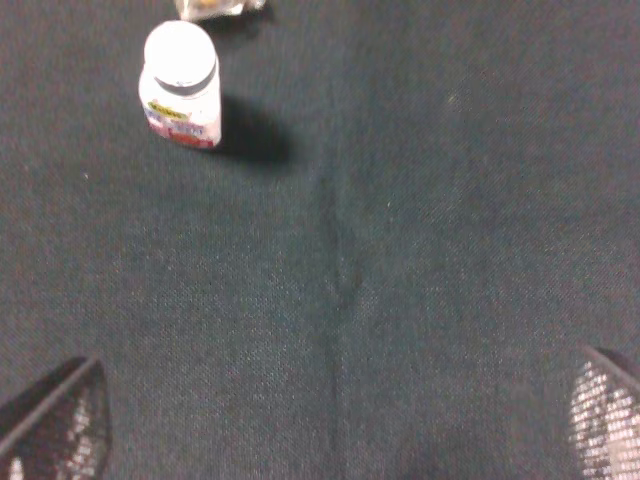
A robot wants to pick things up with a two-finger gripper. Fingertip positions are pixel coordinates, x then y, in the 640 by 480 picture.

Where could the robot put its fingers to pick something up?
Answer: [[120, 84], [238, 82]]

